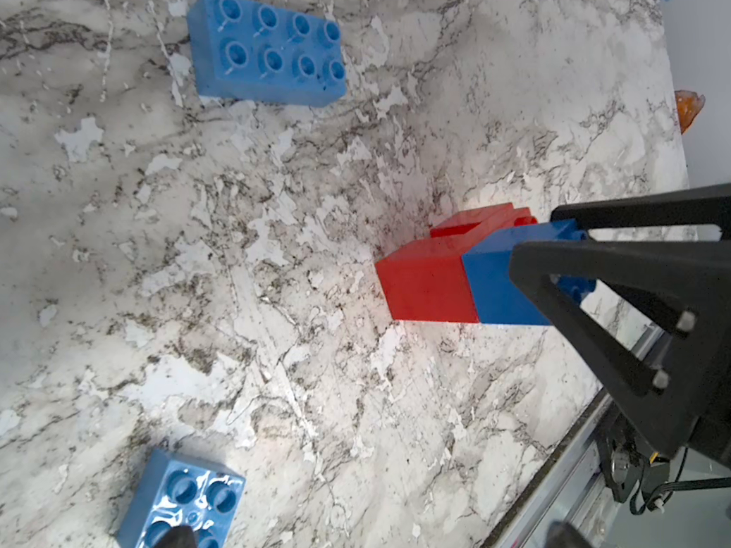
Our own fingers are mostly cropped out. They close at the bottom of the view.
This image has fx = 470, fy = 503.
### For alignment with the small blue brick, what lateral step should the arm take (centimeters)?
left 6.0 cm

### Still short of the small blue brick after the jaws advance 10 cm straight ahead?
no

